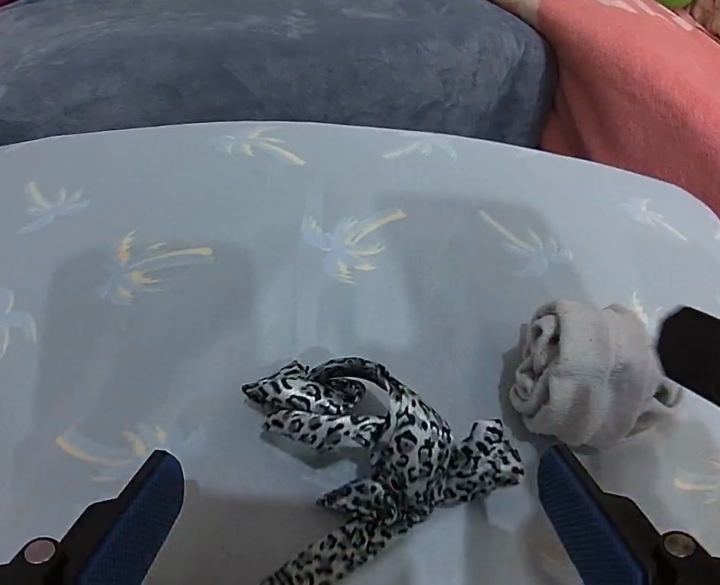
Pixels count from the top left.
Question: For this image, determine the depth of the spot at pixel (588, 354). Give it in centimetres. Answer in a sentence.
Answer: The camera is separated from the spot at pixel (588, 354) by 13.9 centimetres.

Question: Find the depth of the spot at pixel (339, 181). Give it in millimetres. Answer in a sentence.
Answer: Measured from the camera, the spot at pixel (339, 181) is 233 millimetres away.

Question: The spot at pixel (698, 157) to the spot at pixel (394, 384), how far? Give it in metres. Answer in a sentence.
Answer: The spot at pixel (698, 157) and the spot at pixel (394, 384) sit about 0.426 metres from each other.

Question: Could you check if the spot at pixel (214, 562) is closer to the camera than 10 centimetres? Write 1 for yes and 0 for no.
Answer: 0

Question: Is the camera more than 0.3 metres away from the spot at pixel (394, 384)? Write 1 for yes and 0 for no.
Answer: 0

